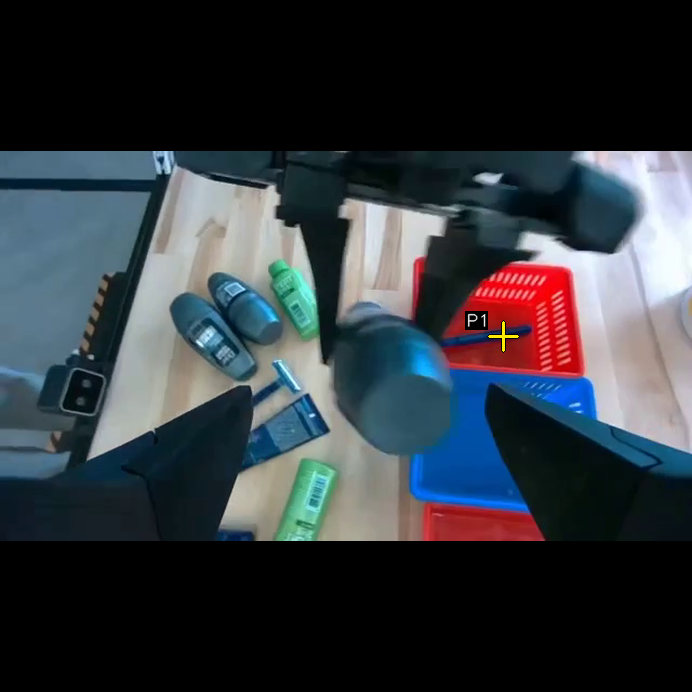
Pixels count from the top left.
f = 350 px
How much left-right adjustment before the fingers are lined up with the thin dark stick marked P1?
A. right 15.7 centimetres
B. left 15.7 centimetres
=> A
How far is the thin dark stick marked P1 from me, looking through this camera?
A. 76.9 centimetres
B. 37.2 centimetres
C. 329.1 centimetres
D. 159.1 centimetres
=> B
